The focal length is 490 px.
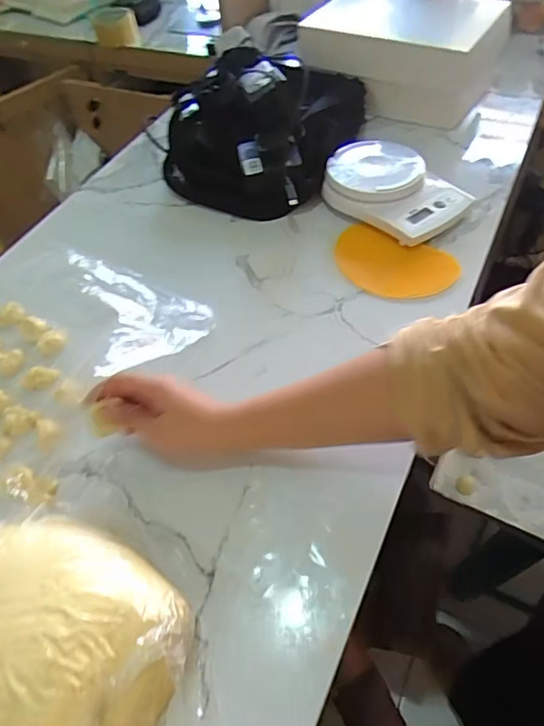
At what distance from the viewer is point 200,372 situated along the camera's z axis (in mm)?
519

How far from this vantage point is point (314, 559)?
1.342 feet

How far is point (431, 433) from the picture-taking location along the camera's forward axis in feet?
1.168

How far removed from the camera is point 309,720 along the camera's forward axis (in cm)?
34.6

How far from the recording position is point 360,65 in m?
0.745

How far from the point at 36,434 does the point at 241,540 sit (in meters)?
0.231

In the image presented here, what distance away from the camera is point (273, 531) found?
0.424 meters

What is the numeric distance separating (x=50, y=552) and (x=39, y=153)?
1.154m

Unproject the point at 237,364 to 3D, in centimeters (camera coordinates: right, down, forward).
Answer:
(-3.8, 0.2, 52.7)

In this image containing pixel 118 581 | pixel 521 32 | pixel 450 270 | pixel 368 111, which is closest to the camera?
pixel 118 581

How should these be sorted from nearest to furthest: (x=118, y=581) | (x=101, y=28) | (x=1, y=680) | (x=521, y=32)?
(x=1, y=680) → (x=118, y=581) → (x=521, y=32) → (x=101, y=28)

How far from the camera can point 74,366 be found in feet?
1.770

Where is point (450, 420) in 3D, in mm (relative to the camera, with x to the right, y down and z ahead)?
(126, 41, 345)

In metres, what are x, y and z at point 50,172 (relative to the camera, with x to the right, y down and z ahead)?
(-0.552, -0.475, 1.215)

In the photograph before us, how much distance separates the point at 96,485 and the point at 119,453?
3.8 cm

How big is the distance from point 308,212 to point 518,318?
16.34 inches

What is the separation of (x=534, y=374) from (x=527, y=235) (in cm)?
95.1

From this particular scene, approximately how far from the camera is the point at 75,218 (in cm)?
70.3

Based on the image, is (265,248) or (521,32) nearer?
(265,248)

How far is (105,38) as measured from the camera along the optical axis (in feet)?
3.749

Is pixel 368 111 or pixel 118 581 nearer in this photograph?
pixel 118 581

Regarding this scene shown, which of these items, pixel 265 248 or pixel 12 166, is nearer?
pixel 265 248

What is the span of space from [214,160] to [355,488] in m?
0.493
